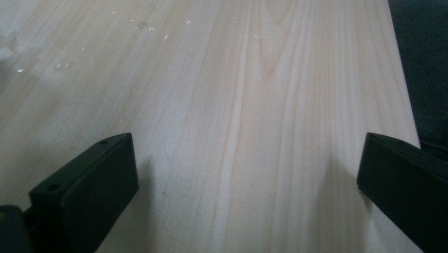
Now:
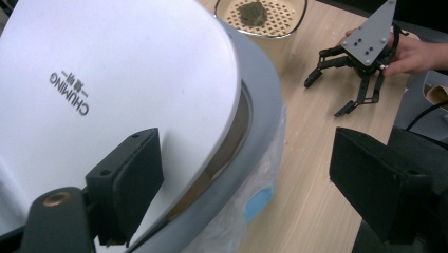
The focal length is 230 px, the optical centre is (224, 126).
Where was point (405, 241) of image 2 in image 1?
on the gripper
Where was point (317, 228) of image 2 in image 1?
[298, 234]
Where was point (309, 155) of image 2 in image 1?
[210, 33]
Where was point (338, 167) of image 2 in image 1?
on the gripper
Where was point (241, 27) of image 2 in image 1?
out of view
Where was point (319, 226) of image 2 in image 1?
[303, 222]
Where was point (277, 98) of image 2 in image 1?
out of view
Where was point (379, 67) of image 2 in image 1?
out of view
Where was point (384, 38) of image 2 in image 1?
out of view
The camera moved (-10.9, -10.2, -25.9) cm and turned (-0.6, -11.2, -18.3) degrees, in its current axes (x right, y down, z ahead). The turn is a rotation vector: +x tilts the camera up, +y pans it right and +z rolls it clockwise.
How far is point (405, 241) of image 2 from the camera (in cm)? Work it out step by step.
Match in image 1: it moves with the camera, so can't triangulate
Estimated depth ≈ 6.6 cm
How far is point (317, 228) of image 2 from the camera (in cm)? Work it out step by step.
Match in image 1: (298, 234)
Lens distortion: small
Corrected for the turn = (298, 234) rotated by (0.6, 11.2, 18.3) degrees = (309, 265)
Shift in y = 265 - 228 = 37 px
Pixels from centre = 265 - 126 = 139 px
Depth = (focal length · move down - pixels from centre · move ahead) / shift = (230 · (-10.2) - 139 · (-25.9)) / 37 = (-2346 - (-3600.1)) / 37 = 1254.1 / 37 = 33.9 cm
